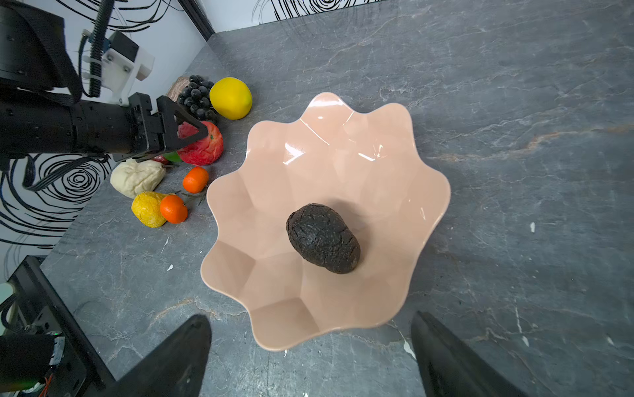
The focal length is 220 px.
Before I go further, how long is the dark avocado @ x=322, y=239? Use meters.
I'd say 0.07 meters.

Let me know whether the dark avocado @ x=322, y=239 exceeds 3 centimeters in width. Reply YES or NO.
YES

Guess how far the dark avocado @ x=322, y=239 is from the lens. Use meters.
Estimated at 0.20 meters.

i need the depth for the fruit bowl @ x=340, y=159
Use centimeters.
The depth is 28 centimeters.

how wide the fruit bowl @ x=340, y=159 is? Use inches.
Around 9 inches, I'd say.

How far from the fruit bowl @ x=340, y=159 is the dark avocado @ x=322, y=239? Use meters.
It comes to 0.12 meters.

